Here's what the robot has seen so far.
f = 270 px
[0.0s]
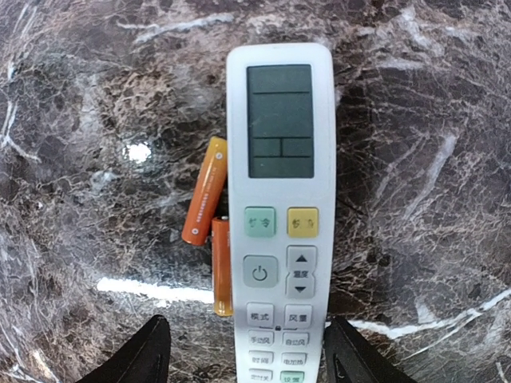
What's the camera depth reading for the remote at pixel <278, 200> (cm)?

8.9 centimetres

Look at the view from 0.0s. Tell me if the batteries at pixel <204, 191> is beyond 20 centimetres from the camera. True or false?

False

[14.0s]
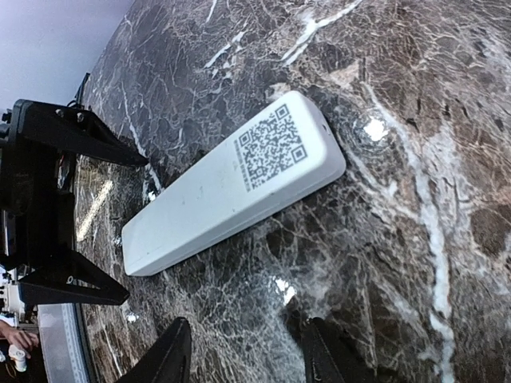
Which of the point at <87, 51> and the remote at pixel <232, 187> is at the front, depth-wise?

The remote at pixel <232, 187>

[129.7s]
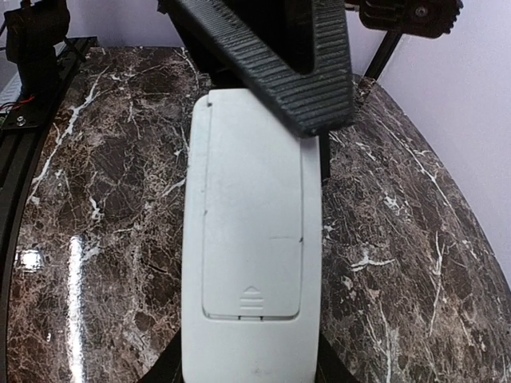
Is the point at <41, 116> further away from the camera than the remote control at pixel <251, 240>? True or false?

True

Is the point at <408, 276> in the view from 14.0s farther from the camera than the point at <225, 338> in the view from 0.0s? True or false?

False

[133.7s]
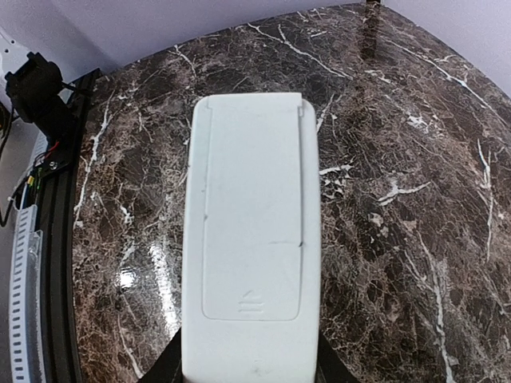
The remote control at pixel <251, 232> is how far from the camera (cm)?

6.6 centimetres

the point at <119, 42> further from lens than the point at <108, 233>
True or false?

True

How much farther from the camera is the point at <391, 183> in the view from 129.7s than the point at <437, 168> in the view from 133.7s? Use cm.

12.4 centimetres

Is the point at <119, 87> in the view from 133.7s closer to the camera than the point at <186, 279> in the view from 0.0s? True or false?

False

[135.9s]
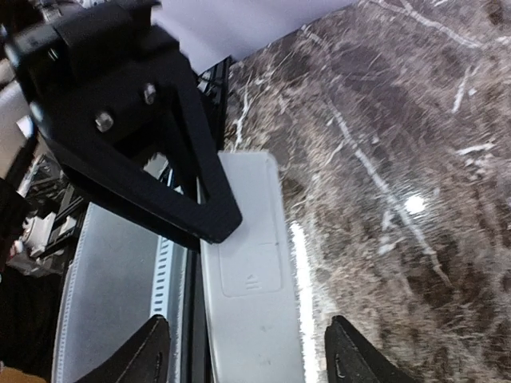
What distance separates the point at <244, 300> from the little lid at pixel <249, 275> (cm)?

1.0 centimetres

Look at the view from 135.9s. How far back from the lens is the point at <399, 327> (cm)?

18.5 centimetres

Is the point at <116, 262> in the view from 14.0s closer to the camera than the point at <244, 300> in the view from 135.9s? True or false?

False

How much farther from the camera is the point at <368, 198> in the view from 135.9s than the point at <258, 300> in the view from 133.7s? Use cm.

19.6 centimetres

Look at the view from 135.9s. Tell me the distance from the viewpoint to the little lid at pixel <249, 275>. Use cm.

10.3 centimetres

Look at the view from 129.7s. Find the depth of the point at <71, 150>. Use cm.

27.7 centimetres

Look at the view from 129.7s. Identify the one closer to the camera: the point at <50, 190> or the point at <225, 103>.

The point at <225, 103>

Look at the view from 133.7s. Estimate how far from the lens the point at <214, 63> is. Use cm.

43.3 centimetres

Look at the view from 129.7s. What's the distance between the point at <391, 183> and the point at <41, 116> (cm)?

51.5 centimetres

